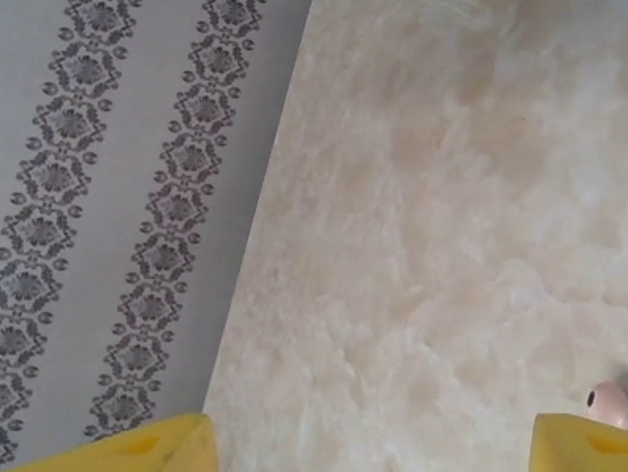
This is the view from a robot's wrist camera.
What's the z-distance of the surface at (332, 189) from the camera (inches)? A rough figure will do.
around 21 in
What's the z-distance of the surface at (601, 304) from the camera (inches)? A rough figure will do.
around 10 in
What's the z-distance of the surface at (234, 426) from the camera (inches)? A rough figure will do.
around 24 in
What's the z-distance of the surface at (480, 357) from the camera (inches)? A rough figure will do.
around 13 in
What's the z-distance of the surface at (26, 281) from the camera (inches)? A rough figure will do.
around 27 in
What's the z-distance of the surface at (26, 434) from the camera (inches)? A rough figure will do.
around 28 in
